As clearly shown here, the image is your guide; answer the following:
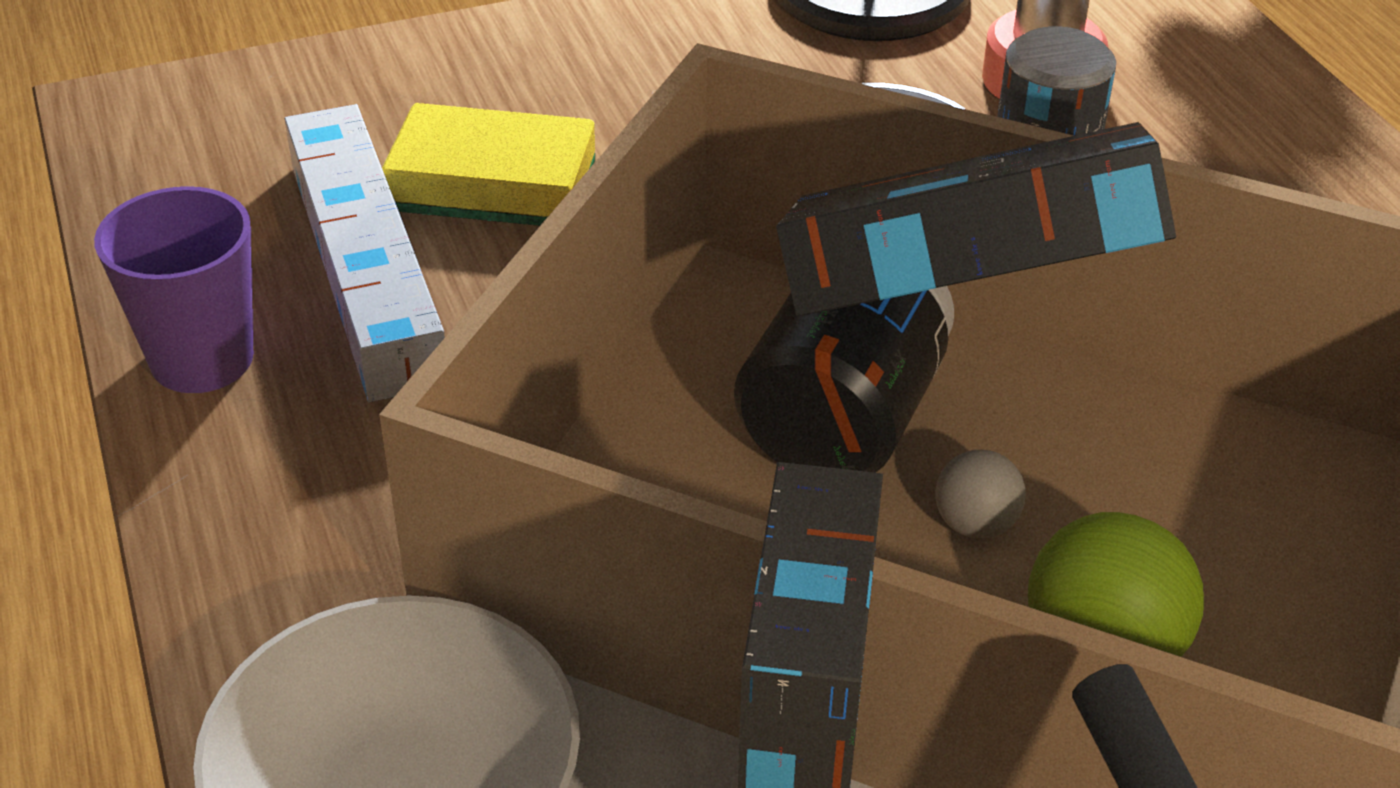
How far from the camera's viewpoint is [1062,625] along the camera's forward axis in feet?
2.10

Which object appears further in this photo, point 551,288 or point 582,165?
point 582,165

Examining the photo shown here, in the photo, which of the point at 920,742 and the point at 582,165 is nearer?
the point at 920,742

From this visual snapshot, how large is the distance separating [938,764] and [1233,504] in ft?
0.75

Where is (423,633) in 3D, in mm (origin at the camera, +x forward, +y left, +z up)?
(757, 114, -98)

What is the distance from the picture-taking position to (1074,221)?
73.1 cm

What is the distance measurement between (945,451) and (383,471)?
26.5cm

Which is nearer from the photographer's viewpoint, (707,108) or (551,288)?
(551,288)

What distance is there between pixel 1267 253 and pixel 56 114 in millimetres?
688

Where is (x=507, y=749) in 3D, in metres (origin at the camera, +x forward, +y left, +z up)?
(0.736, 0.077, -0.142)

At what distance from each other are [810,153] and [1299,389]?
0.26 meters

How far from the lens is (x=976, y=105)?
1096 mm

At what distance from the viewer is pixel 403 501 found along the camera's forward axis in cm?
74.6

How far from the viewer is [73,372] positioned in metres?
1.86

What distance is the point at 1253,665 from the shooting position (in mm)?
778

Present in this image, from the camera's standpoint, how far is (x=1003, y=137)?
2.844 ft

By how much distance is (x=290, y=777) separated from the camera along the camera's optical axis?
72.7cm
